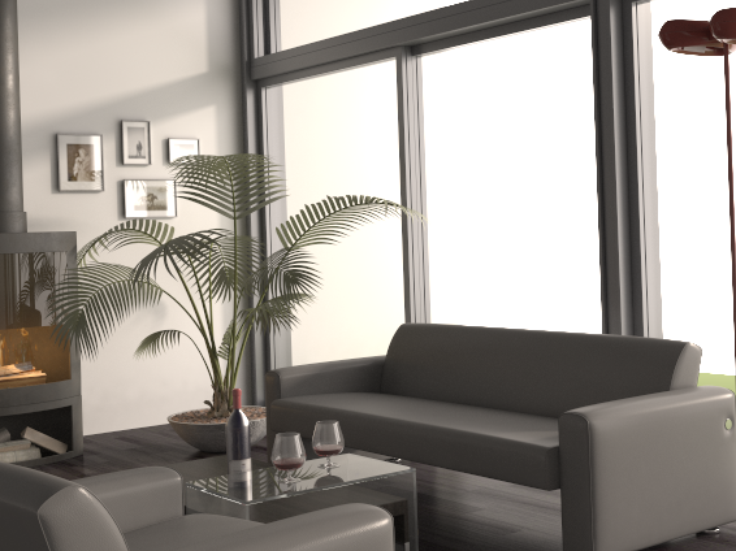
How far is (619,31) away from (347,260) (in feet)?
11.6

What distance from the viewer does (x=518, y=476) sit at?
407 cm

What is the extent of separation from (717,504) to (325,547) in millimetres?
2254

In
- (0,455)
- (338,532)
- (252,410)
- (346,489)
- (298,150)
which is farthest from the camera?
(298,150)

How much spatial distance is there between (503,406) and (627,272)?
82 centimetres

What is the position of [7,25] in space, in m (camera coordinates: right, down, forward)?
(-1.92, -1.33, 6.13)

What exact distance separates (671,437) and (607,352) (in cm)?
62

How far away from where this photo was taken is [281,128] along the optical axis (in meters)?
7.81

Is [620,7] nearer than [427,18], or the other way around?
[620,7]

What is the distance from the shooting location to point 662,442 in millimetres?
4089

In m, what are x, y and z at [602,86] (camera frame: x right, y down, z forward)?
(1.06, -0.86, 5.16)

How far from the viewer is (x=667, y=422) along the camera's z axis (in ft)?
13.5

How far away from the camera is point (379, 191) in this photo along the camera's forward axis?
27.6 feet

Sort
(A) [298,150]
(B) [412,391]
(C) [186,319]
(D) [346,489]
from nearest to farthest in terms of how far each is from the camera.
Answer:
(D) [346,489]
(B) [412,391]
(C) [186,319]
(A) [298,150]

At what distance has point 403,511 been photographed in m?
4.00

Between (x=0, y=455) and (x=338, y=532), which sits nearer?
(x=338, y=532)

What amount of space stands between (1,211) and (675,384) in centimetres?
364

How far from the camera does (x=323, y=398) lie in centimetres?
534

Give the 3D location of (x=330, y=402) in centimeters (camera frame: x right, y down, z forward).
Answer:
(-16, 57, 519)

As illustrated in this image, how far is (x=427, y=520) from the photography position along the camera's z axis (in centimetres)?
471

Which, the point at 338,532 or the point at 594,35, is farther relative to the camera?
the point at 594,35

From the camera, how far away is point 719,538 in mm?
4262

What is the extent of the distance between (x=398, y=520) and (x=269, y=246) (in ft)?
12.8
